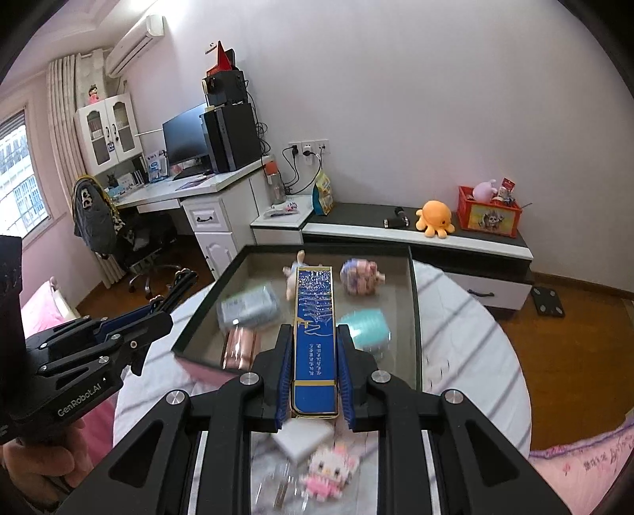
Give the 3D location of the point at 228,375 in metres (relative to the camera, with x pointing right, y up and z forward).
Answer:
(-0.088, -0.109, 0.230)

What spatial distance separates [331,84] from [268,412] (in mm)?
1407

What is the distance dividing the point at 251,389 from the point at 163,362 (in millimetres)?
319

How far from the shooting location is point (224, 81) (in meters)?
0.928

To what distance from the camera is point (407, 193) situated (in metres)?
1.253

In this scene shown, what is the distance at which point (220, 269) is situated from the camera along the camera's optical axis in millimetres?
1400

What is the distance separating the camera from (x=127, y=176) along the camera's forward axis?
1.765 metres

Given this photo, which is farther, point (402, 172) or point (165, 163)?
point (165, 163)

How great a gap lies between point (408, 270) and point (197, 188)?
1.098 m

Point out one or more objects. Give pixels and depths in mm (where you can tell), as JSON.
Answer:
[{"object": "small doll", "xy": [292, 274]}, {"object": "long blue box", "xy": [315, 325], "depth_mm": 112}]

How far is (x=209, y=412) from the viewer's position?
6.4 cm

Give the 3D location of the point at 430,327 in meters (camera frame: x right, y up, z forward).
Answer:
(0.156, -0.075, 0.292)

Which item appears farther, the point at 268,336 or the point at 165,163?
the point at 165,163

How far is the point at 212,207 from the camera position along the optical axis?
3.615ft

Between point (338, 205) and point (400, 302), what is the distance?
1152mm

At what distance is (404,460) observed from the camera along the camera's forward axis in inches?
1.67

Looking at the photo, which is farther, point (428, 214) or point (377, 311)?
point (428, 214)

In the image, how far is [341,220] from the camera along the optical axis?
1.249 meters
